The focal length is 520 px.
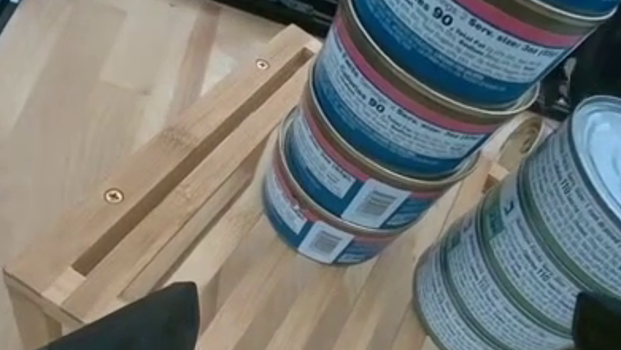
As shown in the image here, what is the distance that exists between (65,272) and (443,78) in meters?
0.17

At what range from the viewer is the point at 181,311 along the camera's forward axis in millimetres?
96

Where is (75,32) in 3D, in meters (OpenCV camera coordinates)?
(-0.228, -0.137, 0.530)

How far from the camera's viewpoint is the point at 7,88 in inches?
18.35

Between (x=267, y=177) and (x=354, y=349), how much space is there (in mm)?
95

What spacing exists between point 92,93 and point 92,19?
0.10m

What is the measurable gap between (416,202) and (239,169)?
109mm

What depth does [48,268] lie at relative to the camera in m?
0.22

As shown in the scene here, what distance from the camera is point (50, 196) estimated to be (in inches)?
16.44

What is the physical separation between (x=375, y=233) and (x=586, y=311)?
0.448 feet

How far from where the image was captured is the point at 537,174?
19.8 cm

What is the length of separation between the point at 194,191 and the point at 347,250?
0.08 meters

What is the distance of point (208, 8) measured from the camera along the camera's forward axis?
62.4 cm

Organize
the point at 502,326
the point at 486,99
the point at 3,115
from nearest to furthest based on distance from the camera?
1. the point at 486,99
2. the point at 502,326
3. the point at 3,115

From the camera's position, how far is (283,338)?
0.23 m

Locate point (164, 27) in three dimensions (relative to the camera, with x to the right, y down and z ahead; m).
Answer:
(-0.155, -0.156, 0.578)

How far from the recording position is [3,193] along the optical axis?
1.335 feet

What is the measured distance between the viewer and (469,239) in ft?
0.77

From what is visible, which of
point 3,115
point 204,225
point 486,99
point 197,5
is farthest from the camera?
point 197,5

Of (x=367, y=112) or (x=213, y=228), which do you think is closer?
(x=367, y=112)

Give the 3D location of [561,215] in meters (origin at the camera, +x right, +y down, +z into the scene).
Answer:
(0.094, 0.015, 0.185)

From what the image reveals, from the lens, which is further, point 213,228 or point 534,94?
point 213,228

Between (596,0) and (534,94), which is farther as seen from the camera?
(534,94)
